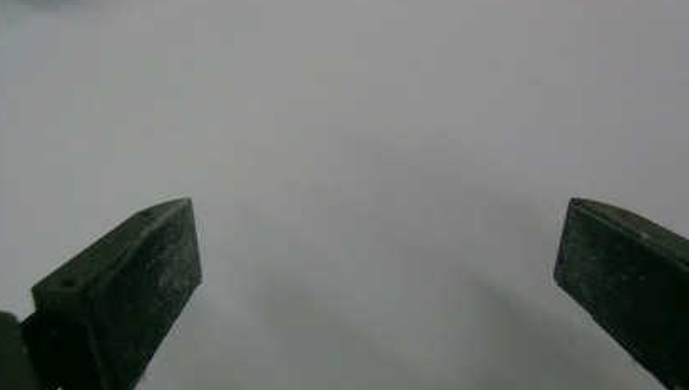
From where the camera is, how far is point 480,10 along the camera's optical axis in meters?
0.204

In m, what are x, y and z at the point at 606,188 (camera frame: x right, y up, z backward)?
(0.094, 0.002, -0.129)

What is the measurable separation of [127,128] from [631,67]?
0.233 meters

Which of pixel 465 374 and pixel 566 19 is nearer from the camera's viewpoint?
pixel 465 374

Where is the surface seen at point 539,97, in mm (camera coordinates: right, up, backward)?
(86, 43, -159)

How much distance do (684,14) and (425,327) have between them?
22.8cm

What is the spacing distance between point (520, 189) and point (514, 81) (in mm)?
64

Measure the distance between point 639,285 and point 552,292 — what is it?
43mm

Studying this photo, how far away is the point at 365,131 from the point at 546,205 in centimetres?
7.3

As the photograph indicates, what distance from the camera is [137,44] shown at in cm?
19.7

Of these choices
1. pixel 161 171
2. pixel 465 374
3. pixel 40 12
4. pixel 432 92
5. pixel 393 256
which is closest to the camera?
pixel 465 374

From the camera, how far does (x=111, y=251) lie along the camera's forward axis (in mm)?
66

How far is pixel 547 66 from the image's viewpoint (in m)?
0.172

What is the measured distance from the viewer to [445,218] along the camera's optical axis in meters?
0.125

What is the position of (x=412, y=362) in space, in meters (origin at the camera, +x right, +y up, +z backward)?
(0.019, -0.046, -0.099)

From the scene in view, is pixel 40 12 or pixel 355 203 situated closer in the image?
pixel 355 203

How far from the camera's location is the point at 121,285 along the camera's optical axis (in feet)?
0.209

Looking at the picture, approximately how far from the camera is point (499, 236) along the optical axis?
0.120 meters

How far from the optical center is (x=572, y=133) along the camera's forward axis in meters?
0.146

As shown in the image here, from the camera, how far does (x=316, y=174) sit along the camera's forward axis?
139 mm

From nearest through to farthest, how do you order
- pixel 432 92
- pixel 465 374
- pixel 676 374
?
1. pixel 676 374
2. pixel 465 374
3. pixel 432 92

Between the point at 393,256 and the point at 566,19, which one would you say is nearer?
the point at 393,256

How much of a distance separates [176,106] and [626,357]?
188 millimetres
